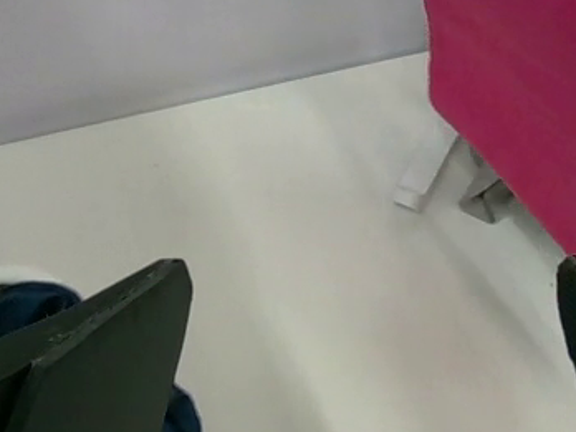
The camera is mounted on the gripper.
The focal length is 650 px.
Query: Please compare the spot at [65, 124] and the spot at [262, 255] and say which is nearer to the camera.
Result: spot at [262, 255]
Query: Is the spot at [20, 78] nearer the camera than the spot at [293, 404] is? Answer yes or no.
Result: No.
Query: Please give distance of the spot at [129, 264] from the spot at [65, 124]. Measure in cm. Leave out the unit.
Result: 21.6
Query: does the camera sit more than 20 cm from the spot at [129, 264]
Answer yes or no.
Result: Yes.
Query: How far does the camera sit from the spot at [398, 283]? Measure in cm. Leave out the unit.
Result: 58.9
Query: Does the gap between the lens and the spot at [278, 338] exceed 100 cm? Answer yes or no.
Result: No.
